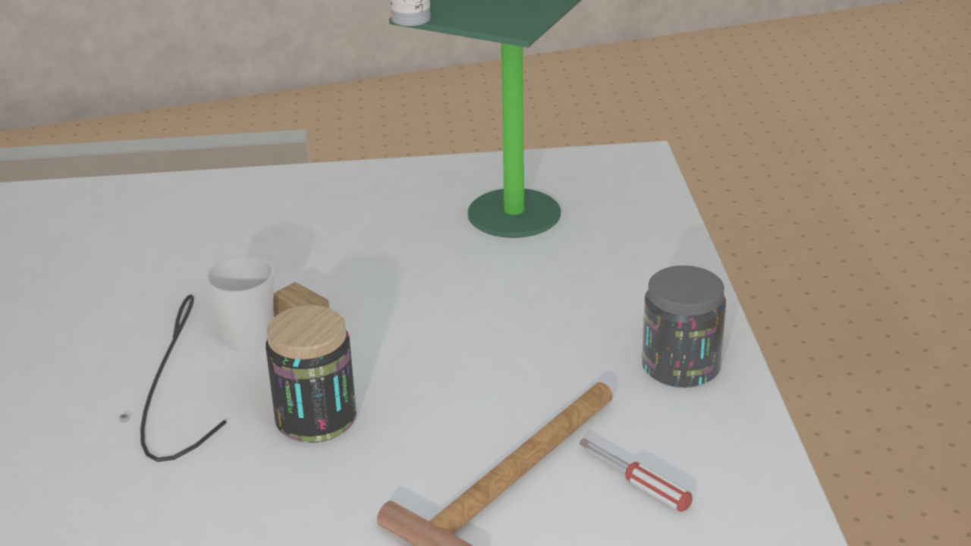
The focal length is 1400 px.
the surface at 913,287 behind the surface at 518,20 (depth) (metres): 1.33
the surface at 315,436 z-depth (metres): 1.45
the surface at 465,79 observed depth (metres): 3.87
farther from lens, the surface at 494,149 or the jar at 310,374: surface at 494,149
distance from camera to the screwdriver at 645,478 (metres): 1.37
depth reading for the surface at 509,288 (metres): 1.70
